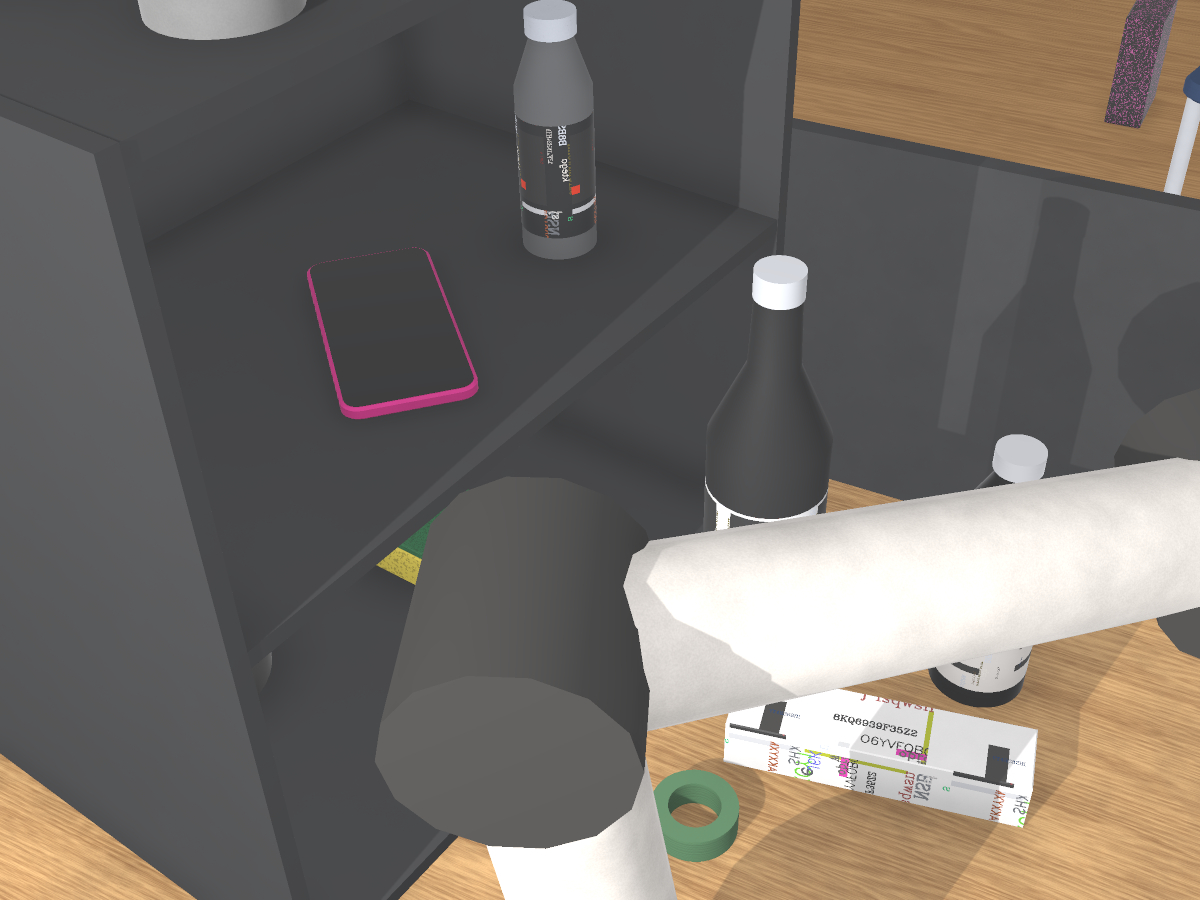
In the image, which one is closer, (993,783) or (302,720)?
(993,783)

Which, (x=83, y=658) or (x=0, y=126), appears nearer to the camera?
(x=0, y=126)

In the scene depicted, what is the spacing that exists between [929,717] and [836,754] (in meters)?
0.064

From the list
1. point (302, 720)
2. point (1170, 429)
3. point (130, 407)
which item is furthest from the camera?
point (302, 720)

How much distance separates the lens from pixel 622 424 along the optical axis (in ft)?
3.688

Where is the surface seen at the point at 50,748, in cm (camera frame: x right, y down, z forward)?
(-32.6, 17.7, 85.9)

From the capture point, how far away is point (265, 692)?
0.952m

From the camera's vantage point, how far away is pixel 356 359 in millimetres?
801

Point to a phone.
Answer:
(389,334)

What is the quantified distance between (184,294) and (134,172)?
0.289 ft

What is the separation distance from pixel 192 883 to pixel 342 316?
0.337 meters

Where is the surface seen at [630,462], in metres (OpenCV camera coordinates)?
(0.024, 0.010, 1.130)

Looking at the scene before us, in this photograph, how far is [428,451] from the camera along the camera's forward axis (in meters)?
0.750

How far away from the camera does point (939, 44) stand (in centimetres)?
361.6

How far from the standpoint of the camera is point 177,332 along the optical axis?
0.840 m

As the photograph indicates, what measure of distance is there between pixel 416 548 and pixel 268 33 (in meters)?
0.504

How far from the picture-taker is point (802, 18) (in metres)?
3.761

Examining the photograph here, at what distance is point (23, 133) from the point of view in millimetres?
499
